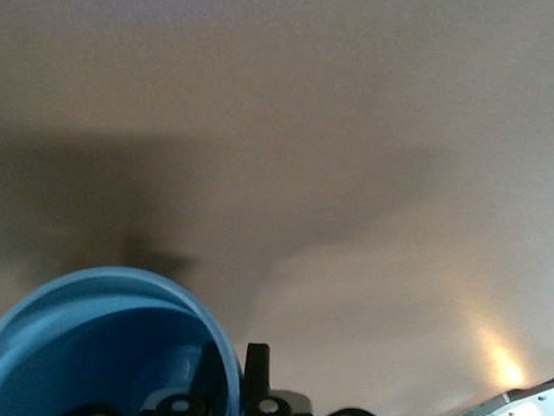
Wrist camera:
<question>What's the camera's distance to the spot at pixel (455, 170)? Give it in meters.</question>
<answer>roughly 0.169 meters</answer>
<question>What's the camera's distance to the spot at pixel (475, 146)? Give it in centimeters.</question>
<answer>roughly 16.0 centimeters</answer>
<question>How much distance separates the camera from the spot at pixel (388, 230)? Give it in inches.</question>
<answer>roughly 7.5 inches</answer>
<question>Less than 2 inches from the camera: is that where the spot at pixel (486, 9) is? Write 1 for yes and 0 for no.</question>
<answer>0</answer>
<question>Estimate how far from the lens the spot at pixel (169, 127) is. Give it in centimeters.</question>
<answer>roughly 11.7 centimeters</answer>
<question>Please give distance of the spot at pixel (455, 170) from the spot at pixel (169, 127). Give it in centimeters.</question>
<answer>roughly 10.4 centimeters</answer>
